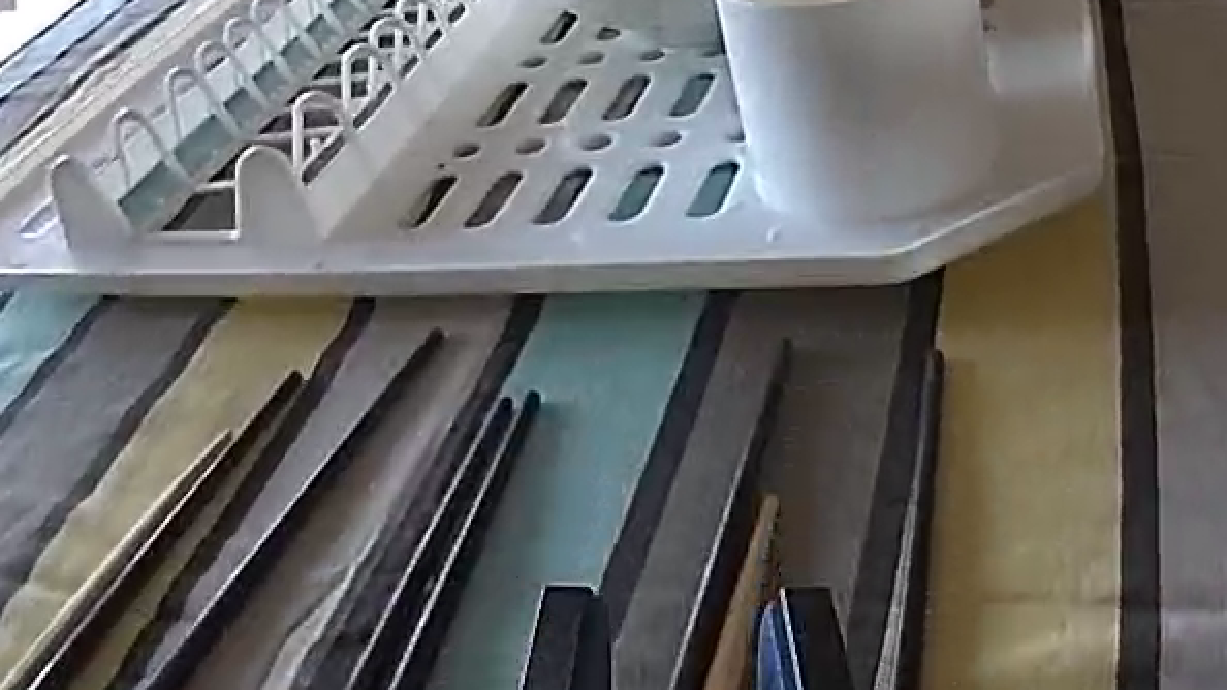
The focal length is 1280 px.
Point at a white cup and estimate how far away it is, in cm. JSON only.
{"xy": [870, 112], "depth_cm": 30.3}
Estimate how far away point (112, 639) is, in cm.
26.3
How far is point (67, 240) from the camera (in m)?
0.40
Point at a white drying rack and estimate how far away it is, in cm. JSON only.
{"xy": [389, 122], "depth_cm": 41.1}
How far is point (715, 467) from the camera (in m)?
0.28
